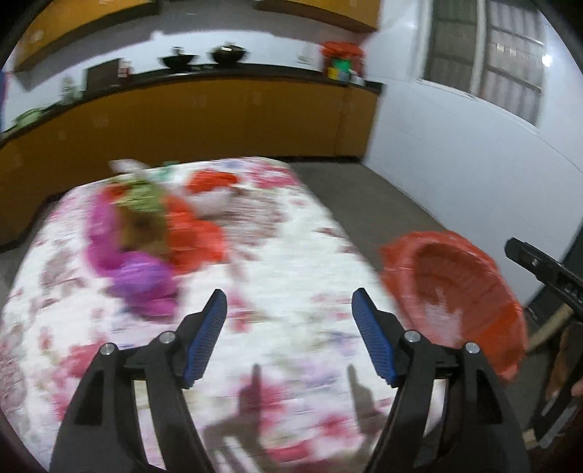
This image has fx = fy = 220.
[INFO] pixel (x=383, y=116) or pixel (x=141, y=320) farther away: pixel (x=383, y=116)
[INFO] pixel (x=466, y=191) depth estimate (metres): 1.12
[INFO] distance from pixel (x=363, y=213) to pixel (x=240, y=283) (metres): 1.24
